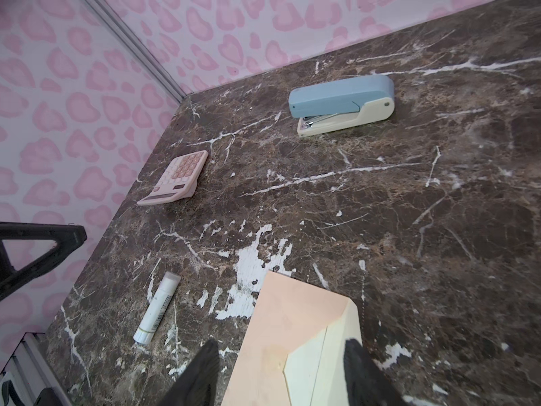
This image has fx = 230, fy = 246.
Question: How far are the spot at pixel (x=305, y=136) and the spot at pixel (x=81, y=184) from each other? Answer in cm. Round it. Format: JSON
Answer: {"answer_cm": 61}

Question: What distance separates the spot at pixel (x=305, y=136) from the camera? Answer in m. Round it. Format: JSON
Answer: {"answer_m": 0.39}

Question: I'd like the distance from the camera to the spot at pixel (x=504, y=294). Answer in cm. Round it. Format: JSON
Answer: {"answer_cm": 18}

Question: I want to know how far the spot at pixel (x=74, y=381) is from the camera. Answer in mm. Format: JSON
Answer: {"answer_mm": 402}

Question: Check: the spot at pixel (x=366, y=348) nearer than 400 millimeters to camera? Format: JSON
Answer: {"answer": true}

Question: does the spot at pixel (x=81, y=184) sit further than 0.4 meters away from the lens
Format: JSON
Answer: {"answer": true}

